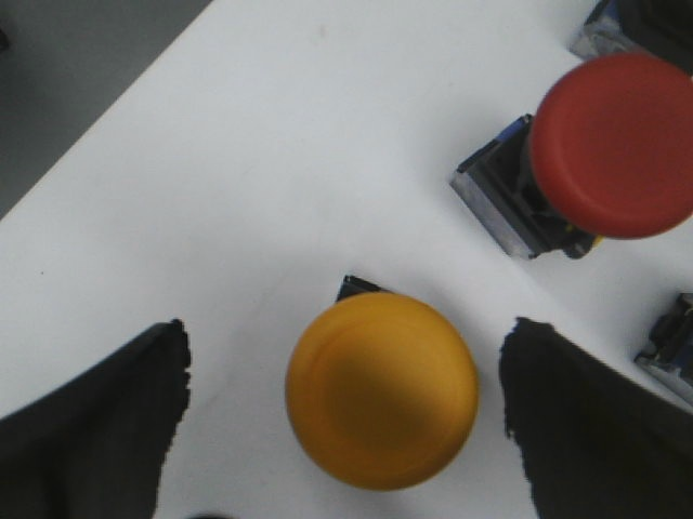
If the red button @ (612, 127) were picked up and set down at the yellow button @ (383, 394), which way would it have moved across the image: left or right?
left

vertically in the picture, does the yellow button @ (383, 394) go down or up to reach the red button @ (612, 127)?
up

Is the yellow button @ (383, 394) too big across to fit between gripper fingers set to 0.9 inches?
yes

